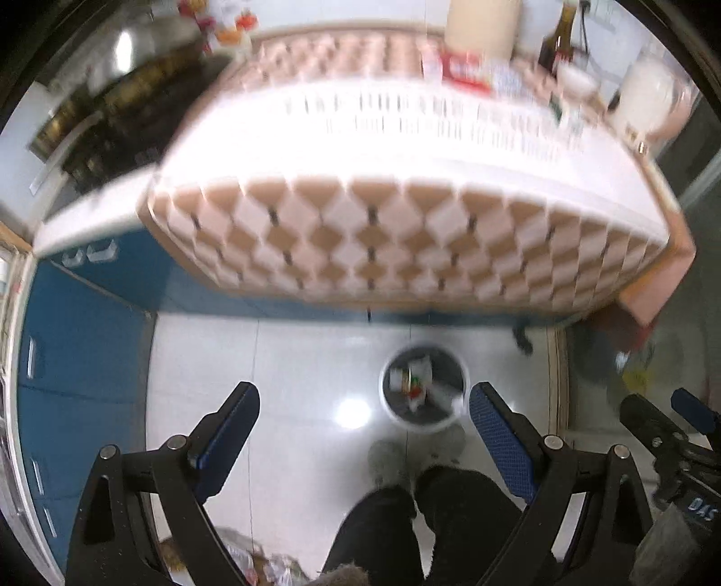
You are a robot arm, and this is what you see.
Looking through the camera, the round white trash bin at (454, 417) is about 63.4 centimeters away.
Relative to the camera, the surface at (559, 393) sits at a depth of 81.8 centimeters.
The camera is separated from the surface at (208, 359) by 91.6 centimeters.
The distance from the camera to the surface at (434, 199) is 28.0 centimeters.
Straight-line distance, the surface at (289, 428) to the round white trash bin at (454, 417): 52.3 centimeters.
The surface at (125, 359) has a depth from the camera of 77.9 centimeters.
